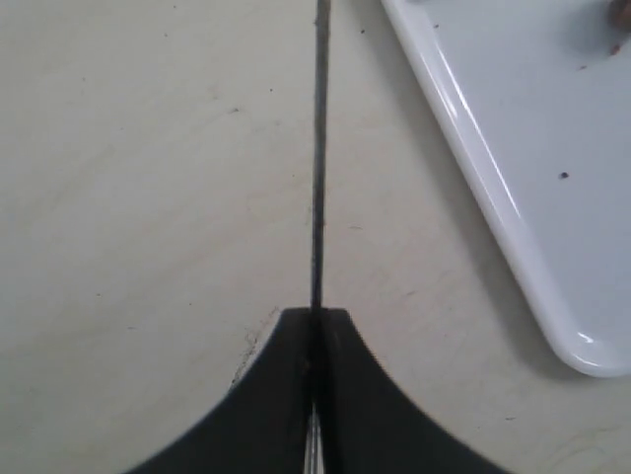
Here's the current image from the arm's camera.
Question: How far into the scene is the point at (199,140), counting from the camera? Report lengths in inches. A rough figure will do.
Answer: 10 in

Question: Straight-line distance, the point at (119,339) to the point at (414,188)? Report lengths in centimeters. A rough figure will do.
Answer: 18 cm

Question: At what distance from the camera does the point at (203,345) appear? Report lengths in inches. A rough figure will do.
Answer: 11 in

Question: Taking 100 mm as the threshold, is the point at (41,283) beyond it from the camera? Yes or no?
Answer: yes

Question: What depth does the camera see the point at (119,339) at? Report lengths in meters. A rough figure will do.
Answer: 0.27 m

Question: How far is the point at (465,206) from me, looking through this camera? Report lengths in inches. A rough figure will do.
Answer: 10 in

